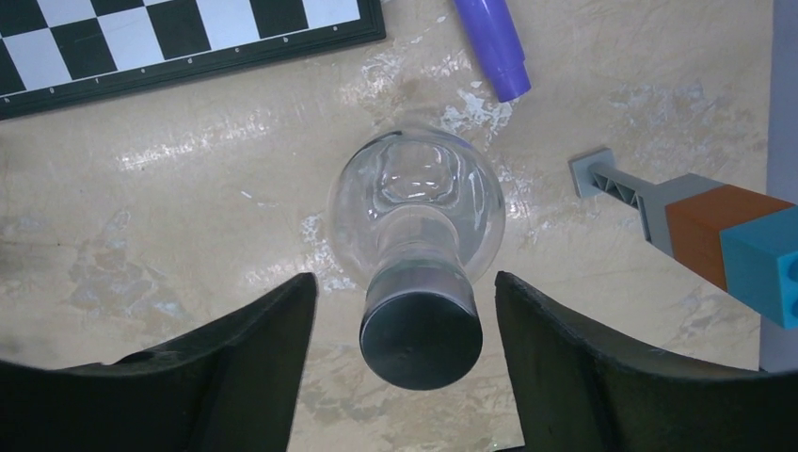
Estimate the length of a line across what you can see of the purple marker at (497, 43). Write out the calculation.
True size ≈ 2.9 cm
Edge pixels: (475, 53), (517, 36)
Size in pixels = sqrt((517 - 475)^2 + (53 - 36)^2) = 45 px
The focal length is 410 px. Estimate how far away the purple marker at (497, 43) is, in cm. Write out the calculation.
Depth = focal length * true size / size in pixels = 410 * 2.9 / 45 = 26.4 cm
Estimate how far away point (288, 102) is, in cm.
31.7
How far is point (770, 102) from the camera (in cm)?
31.6
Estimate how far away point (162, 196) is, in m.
0.342
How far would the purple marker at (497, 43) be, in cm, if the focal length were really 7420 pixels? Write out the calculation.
Depth = focal length * true size / size in pixels = 7420 * 2.9 / 45 = 478.2 cm
